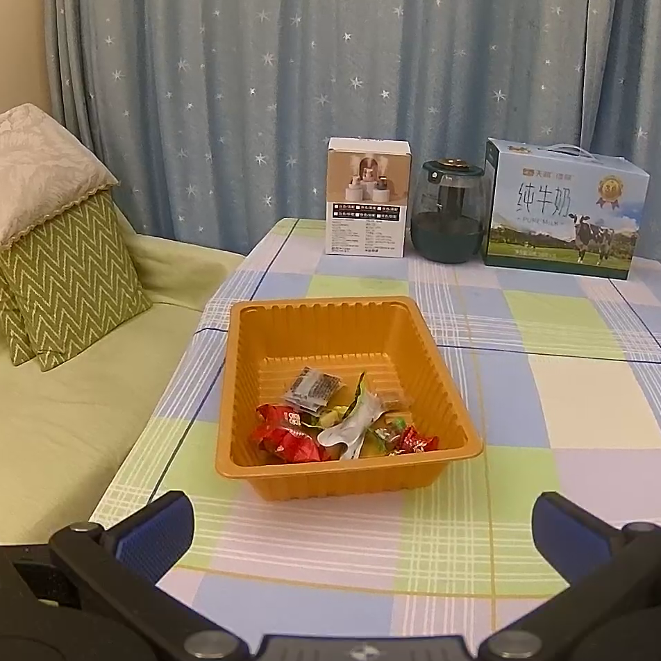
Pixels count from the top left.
(1) Should the blue milk box at <564, 207> be slid right or left to be centred horizontally, assuming the camera doesn't move?
Solution: left
(2) Is the orange plastic tray at <382, 339> narrower than 50 cm or not? (yes/no)
Solution: yes
(3) The blue milk box at <564, 207> is the goal: which vertical direction on screen gets the orange plastic tray at <382, 339> there?
Solution: up
(4) To bring the blue milk box at <564, 207> to the orange plastic tray at <382, 339>, should the robot move it toward the left or the right side of the image?
Solution: left
